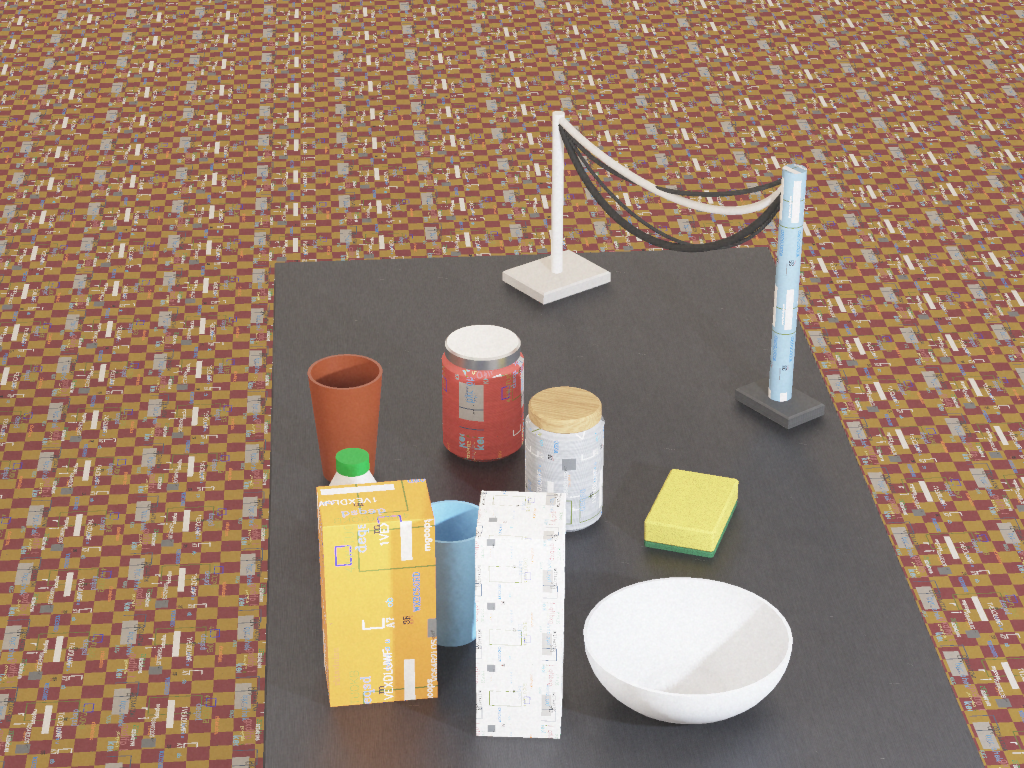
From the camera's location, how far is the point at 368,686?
1967 millimetres

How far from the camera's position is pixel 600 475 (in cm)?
220.7

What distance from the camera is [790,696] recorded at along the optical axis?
198.7 cm

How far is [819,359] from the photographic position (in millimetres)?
3975

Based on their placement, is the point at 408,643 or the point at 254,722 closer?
the point at 408,643

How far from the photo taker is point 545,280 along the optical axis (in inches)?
104.98

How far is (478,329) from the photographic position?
2331 millimetres

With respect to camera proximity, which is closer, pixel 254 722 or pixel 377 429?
pixel 377 429

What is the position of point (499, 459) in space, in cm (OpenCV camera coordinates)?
(-1.3, 7.6, 233.6)

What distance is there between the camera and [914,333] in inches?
159.88

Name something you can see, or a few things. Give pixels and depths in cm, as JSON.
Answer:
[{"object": "bowl", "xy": [687, 648], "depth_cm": 203.4}, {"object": "sponge", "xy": [691, 513], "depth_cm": 219.3}]

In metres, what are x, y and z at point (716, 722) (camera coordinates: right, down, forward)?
(0.172, 0.285, 1.954)

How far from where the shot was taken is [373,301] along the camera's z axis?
2652 mm

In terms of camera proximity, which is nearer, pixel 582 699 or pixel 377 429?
pixel 582 699

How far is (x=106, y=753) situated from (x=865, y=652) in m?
1.301

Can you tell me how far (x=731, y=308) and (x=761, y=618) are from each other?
0.691m

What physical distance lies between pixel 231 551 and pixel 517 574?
5.367ft

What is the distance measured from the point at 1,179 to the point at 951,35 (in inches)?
87.06
